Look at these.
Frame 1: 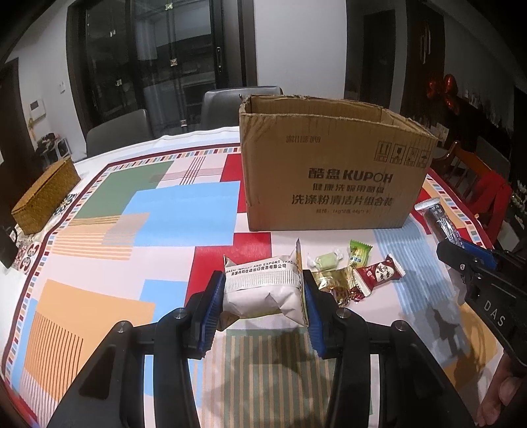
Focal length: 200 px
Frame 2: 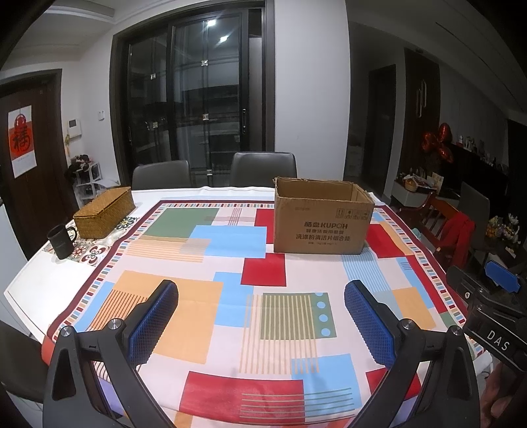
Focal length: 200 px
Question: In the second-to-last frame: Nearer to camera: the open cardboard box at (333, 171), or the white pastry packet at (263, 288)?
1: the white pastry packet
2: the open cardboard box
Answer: 1

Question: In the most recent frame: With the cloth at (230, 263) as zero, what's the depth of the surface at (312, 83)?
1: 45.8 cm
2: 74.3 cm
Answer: 2

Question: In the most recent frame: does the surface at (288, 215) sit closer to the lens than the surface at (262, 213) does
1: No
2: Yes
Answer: 2

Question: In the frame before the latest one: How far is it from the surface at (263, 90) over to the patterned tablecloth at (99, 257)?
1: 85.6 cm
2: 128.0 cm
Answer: 1

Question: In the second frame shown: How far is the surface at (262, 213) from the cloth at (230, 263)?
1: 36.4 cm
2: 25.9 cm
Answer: 2

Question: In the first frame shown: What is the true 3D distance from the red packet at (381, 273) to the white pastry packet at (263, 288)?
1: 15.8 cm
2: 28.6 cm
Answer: 1

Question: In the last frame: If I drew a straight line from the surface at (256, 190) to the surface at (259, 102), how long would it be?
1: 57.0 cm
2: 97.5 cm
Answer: 2

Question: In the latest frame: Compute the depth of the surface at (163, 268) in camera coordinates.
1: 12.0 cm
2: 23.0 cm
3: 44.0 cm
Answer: 3

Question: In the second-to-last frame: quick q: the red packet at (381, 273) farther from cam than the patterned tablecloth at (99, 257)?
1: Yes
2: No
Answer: 2

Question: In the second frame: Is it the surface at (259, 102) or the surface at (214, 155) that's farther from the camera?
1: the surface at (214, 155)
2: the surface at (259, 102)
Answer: 1

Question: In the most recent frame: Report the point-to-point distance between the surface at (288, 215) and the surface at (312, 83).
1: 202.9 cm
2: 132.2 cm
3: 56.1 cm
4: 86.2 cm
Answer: 2

